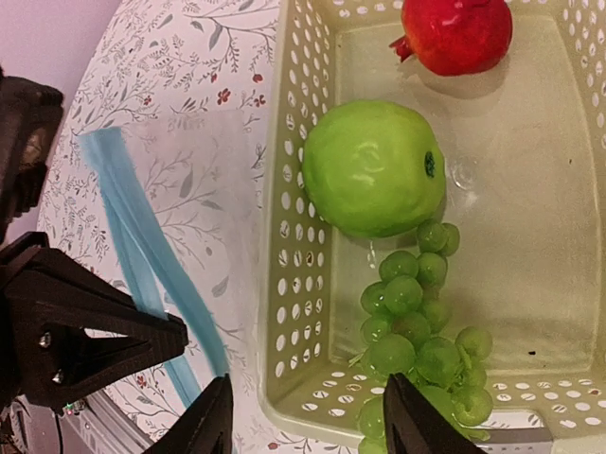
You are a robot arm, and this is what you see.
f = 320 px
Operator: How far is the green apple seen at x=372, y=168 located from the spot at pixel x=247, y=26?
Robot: Looks like 25.3 centimeters.
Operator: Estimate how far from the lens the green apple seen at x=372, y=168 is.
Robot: 14.5 centimeters, roughly.
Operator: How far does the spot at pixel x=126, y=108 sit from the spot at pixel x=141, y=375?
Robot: I'd say 32.9 centimeters.
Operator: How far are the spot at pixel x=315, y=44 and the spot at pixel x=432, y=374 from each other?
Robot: That's roughly 21.5 centimeters.
